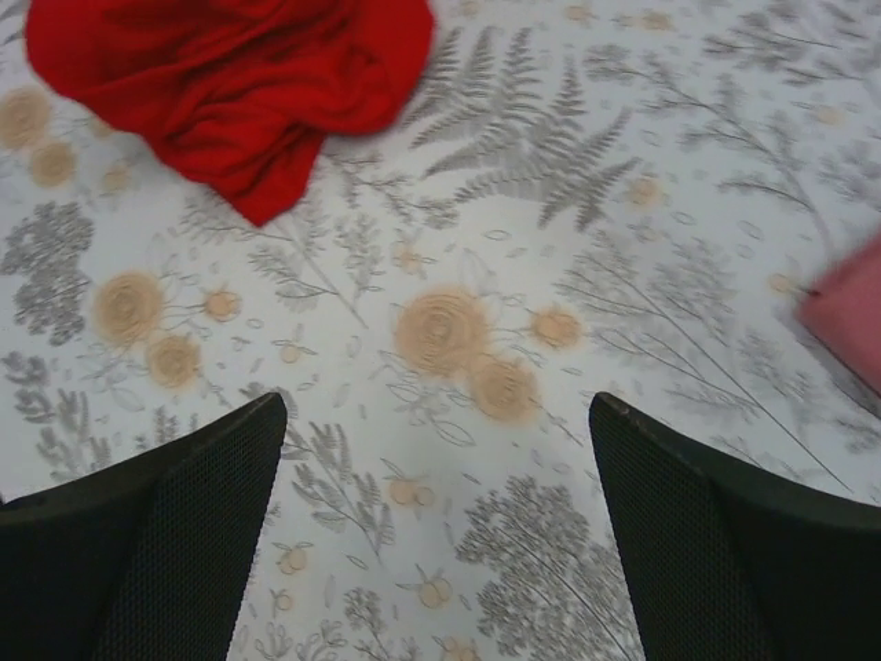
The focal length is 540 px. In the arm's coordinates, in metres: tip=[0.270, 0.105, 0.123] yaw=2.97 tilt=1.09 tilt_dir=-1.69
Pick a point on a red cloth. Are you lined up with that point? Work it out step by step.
Red cloth: pixel (234, 88)
Where the gripper would land if lowered vertically: (464, 426)
Error right in the image ≈ -0.107 m
Error up in the image ≈ 0.160 m
Image right, in the arm's axes = (cos(yaw), sin(yaw)) = (cos(2.97), sin(2.97)) = (-0.985, 0.171)
Image up, in the arm's axes = (-sin(yaw), cos(yaw)) = (-0.171, -0.985)
Move = error right · image right + error up · image up = -0.107 · (-0.985, 0.171) + 0.160 · (-0.171, -0.985) = (0.078, -0.176) m
Goal = tip + move = (0.270, 0.105) + (0.078, -0.176) = (0.348, -0.071) m
Distance to move = √(0.078² + (-0.176)²) = 0.193 m
Lined up (within 0.02 m)? 0.193 ≥ 0.02, so no
